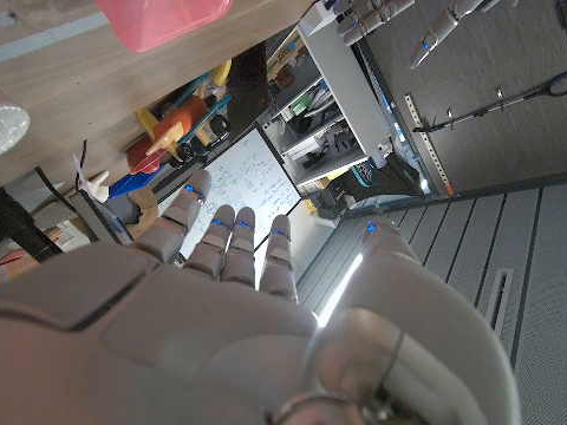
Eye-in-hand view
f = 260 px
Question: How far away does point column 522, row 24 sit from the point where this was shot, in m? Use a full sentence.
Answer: Point column 522, row 24 appears at a camera distance of 1.30 metres.

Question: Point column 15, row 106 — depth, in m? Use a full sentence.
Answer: Looking through the camera, point column 15, row 106 is about 0.15 metres away.

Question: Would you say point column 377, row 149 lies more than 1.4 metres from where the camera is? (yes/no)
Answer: Yes.

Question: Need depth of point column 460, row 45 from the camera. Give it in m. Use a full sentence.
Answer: The distance between the lens and point column 460, row 45 is 1.48 metres.

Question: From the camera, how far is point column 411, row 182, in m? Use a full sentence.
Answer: Along the camera's viewing axis, point column 411, row 182 is 2.03 metres out.

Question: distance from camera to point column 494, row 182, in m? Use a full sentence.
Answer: The picture puts point column 494, row 182 at a depth of 1.75 metres.

